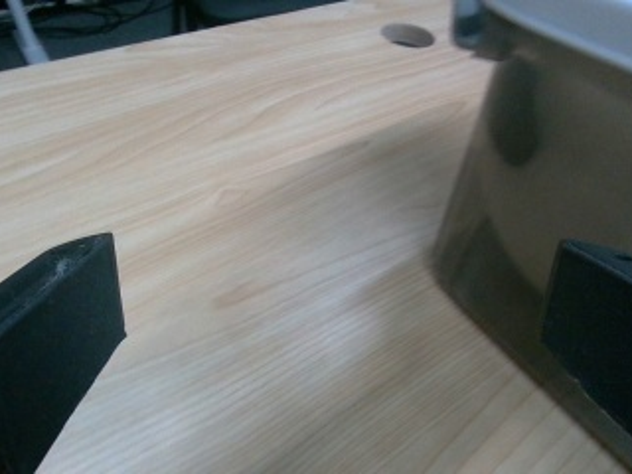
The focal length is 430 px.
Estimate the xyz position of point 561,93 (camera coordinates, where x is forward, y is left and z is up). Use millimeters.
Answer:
(132, -73, 43)

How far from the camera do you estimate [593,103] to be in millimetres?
127

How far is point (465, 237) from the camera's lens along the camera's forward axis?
189 millimetres

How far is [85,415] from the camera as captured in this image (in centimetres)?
15.5

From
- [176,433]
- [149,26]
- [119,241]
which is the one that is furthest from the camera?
[149,26]

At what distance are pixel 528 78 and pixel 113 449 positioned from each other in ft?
0.618

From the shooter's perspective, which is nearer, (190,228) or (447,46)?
(190,228)

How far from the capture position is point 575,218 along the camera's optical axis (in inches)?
5.42

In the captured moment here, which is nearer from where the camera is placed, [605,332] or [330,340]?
[605,332]

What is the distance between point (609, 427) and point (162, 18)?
1.990 meters

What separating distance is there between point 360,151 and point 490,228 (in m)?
0.123

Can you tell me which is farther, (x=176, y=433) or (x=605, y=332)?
(x=176, y=433)

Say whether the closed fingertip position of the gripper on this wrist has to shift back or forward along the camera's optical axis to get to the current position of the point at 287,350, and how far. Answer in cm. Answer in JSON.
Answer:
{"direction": "forward", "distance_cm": 6.8}

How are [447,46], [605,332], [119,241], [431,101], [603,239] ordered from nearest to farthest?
1. [605,332]
2. [603,239]
3. [119,241]
4. [431,101]
5. [447,46]

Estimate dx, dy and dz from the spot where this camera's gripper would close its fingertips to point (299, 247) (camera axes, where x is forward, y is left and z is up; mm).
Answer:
(106, 12, 2)

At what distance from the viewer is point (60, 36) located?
5.095 feet

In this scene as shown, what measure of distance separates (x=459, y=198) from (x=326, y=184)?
87mm

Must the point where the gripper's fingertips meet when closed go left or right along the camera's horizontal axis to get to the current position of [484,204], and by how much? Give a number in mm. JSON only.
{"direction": "right", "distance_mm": 63}

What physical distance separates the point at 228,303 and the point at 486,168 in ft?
0.399

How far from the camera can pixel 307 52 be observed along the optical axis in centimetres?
35.7

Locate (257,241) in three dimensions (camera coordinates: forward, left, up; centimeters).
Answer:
(21.9, 3.0, -0.3)

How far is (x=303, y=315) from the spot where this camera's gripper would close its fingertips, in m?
0.086

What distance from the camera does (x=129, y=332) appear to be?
0.585 feet

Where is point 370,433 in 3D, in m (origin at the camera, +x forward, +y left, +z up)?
(0.165, -0.021, -0.075)

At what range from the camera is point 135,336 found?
177 mm

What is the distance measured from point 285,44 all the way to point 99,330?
1.100 feet

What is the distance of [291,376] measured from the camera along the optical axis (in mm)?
175
